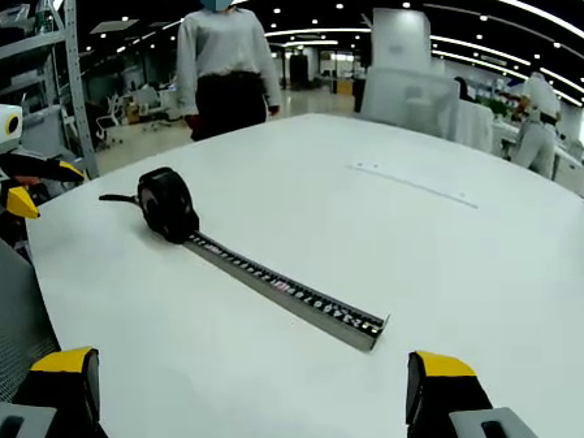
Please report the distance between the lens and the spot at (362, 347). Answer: About 20.6 cm.
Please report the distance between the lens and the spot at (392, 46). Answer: About 398.3 cm.
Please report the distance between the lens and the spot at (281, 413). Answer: About 15.7 cm.
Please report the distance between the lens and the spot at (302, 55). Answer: About 521.4 cm.
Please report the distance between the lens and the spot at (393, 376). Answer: About 18.2 cm.
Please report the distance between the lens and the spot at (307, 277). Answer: About 27.8 cm.
